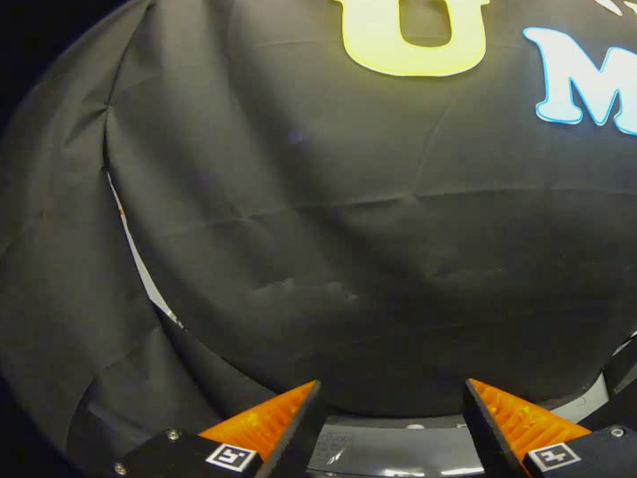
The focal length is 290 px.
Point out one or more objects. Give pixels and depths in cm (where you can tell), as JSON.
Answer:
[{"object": "black cloth wall", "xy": [395, 232], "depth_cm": 54.5}, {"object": "washing machine", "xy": [385, 457], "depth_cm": 21.6}, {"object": "pale strip", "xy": [140, 266]}]

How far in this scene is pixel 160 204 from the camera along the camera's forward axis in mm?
505

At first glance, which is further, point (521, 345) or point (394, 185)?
point (521, 345)

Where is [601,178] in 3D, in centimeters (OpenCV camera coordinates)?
(59.6, -18.7, 40.3)

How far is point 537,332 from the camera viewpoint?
0.579 meters

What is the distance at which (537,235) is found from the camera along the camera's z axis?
493 mm

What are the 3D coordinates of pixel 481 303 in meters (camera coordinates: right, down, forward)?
(0.370, 0.168, 0.576)

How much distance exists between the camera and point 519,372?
2.134 ft

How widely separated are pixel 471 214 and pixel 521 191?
125mm

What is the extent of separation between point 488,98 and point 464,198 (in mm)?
244

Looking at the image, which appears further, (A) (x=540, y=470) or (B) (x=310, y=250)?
(B) (x=310, y=250)

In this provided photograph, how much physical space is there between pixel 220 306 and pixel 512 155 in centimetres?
69.7

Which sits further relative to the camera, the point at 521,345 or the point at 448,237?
the point at 521,345

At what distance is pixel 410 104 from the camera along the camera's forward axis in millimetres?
462

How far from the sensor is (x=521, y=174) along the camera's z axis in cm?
46.3

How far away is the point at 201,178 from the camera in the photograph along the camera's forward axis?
0.504 metres

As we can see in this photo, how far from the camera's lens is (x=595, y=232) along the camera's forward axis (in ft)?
1.464

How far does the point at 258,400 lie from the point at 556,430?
834mm
